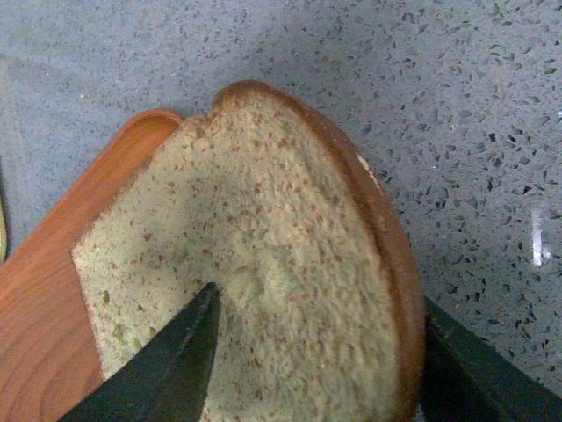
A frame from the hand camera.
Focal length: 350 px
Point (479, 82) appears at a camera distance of 0.103 m.
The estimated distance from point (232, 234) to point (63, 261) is 0.153 m.
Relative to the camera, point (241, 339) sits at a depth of 0.097 m.
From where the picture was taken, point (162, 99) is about 0.172 m away.
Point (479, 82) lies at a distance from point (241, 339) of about 0.102 m.
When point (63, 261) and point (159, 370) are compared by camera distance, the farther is point (63, 261).
